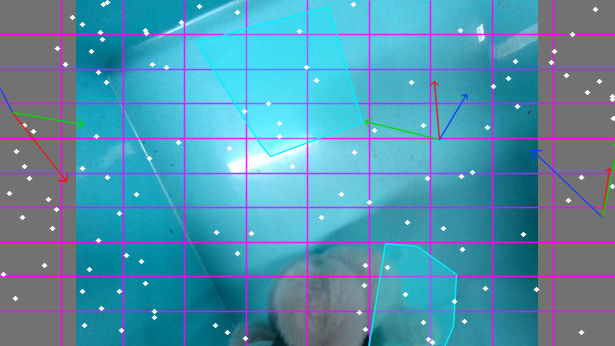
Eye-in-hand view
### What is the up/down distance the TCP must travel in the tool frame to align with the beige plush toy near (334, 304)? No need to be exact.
That's 28 millimetres up, gripper frame.

